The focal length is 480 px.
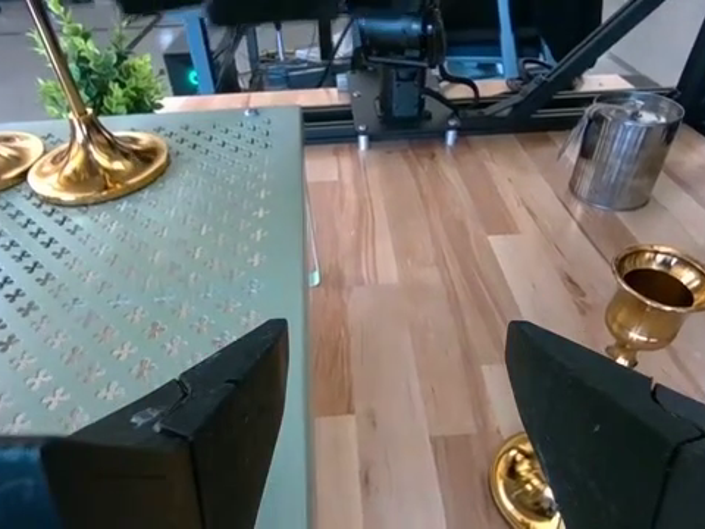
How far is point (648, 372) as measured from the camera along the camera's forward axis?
319 millimetres

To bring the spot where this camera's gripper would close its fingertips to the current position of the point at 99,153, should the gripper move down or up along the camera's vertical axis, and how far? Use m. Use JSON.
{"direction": "up", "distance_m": 0.074}

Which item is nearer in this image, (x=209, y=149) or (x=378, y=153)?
(x=209, y=149)

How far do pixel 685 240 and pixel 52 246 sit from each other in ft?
1.587

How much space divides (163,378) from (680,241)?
45.6 cm

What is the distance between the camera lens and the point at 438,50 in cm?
53.3

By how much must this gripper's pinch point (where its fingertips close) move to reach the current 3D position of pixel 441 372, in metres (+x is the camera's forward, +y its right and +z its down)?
(0.218, 0.050, 0.054)

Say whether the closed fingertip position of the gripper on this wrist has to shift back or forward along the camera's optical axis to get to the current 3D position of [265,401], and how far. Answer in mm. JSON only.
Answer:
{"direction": "back", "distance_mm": 22}

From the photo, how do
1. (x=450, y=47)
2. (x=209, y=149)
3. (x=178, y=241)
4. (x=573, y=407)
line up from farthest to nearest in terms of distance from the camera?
(x=450, y=47) → (x=209, y=149) → (x=178, y=241) → (x=573, y=407)

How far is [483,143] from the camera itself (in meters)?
0.583

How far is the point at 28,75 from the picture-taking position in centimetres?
325.2

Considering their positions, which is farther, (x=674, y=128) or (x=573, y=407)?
(x=674, y=128)

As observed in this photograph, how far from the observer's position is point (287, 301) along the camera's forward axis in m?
0.168

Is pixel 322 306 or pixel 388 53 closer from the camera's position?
pixel 322 306

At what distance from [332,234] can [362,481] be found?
23.9cm

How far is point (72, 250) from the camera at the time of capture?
194 mm

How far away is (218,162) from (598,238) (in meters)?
0.349

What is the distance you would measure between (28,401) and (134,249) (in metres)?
0.072

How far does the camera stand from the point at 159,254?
0.628 feet

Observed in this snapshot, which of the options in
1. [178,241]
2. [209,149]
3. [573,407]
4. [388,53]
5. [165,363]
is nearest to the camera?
[573,407]

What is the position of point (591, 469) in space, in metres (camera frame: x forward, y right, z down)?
(0.074, 0.038, 0.032)

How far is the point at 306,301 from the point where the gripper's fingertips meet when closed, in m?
0.068

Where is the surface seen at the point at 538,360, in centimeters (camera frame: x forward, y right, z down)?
(9.0, 3.5, 1.8)

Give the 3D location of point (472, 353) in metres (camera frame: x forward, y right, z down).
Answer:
(0.339, 0.085, 0.064)

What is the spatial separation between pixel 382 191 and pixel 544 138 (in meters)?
0.233

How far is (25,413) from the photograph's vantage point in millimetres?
136

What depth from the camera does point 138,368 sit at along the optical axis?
0.484 ft
